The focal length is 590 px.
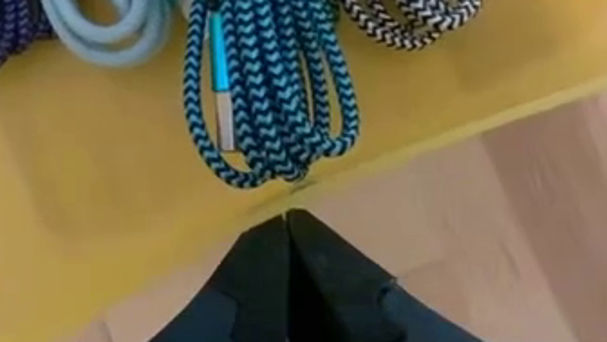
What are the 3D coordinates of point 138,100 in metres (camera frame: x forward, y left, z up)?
(0.157, 0.046, 0.019)

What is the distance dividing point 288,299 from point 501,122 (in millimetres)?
108

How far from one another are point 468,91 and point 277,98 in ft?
0.215

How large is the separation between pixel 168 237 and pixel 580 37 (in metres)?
0.123

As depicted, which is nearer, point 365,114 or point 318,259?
point 318,259

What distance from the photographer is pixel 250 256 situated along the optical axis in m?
0.084

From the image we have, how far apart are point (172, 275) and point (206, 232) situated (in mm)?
15

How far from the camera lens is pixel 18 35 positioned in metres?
0.141

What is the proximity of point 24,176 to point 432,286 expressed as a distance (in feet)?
0.378

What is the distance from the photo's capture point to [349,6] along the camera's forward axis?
144 mm

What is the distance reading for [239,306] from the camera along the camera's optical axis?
68 mm

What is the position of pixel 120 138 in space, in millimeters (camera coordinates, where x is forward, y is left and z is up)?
(157, 51, 9)

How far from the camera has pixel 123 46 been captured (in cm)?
15.1

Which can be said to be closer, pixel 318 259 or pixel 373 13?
pixel 318 259

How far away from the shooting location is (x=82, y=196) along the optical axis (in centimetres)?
15.7

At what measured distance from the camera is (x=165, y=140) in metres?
0.158

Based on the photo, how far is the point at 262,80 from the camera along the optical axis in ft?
0.388

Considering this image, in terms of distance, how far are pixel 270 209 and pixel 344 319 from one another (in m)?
0.092

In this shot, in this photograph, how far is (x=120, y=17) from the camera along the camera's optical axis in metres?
0.140

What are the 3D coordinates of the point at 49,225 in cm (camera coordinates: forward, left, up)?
(15.6, 7.0, -1.5)
